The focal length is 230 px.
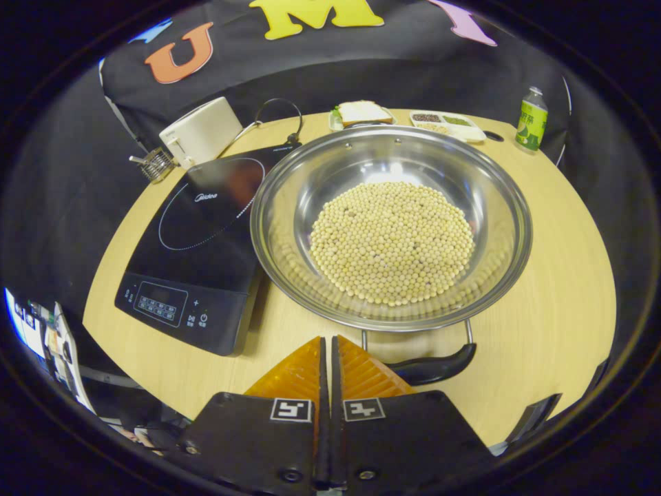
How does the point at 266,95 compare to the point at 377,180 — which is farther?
the point at 266,95

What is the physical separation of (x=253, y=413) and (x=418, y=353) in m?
0.180

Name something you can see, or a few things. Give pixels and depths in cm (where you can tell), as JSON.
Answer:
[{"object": "snack tray", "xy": [447, 124], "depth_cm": 37.5}, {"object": "wide steel pot", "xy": [506, 206], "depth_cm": 18.3}, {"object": "white toaster", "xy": [199, 131], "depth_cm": 39.2}, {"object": "green bottle", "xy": [530, 118]}, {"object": "wooden table", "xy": [564, 303]}, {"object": "small wire rack", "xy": [156, 164]}]

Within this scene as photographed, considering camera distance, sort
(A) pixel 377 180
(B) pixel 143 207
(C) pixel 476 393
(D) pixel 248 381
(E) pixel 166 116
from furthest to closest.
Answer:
(E) pixel 166 116
(B) pixel 143 207
(A) pixel 377 180
(D) pixel 248 381
(C) pixel 476 393

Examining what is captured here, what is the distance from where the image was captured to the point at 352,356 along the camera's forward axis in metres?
0.115

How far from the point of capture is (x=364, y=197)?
27.8 cm

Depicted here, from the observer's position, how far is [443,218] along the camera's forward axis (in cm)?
24.0

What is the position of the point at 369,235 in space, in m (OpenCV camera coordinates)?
(0.044, -0.016, 0.247)

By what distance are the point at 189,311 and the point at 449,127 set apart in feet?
1.935

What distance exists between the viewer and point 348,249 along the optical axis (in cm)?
24.2

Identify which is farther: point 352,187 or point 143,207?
point 143,207

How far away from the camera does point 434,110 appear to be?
1.803ft

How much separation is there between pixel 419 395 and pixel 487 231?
0.710 ft

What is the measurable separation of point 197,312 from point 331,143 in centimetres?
28.7

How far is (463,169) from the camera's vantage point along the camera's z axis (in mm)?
231

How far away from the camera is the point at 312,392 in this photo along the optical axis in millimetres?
79

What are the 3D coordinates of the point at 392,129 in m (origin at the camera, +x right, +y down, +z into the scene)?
(0.086, -0.185, 0.255)

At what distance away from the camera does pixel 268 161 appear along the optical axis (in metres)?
0.321
